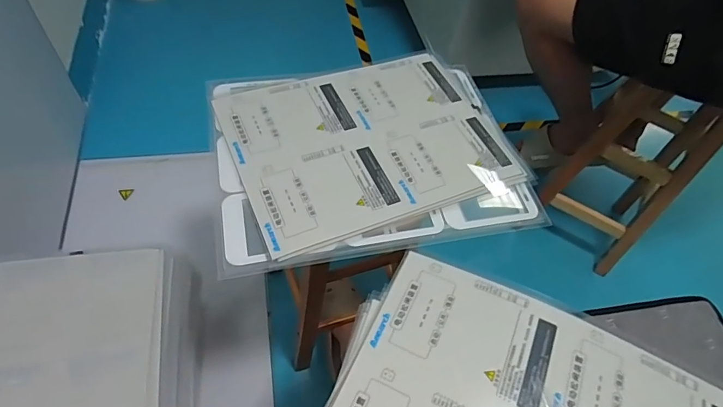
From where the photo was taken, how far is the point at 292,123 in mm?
617

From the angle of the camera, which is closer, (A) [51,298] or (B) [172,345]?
(A) [51,298]

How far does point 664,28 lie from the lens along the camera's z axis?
0.718 m

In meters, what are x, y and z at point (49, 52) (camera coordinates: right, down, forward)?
(-0.838, -0.406, 1.158)

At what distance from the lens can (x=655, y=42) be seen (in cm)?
75.1

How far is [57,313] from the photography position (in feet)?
2.279

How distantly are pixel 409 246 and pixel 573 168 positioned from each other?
75.2cm

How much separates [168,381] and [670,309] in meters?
0.842

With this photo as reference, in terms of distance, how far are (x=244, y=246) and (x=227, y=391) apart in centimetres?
67.4

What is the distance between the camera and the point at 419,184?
1.920 ft

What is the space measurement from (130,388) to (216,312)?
0.407m

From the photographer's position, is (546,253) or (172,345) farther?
(546,253)

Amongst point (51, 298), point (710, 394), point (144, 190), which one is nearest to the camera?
point (710, 394)

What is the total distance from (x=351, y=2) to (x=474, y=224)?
5.251 feet

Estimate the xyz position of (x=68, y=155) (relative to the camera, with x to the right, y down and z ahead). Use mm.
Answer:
(-842, -139, 1242)

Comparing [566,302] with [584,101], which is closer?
[584,101]

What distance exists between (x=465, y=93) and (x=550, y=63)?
36.2 cm

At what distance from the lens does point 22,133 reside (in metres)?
1.012

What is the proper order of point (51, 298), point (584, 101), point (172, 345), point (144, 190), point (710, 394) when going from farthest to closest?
point (144, 190)
point (584, 101)
point (172, 345)
point (51, 298)
point (710, 394)

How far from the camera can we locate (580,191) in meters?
1.510

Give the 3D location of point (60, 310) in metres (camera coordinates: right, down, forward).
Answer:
(-0.488, 0.174, 0.699)

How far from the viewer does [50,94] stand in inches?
44.96

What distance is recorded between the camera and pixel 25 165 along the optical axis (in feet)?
3.381
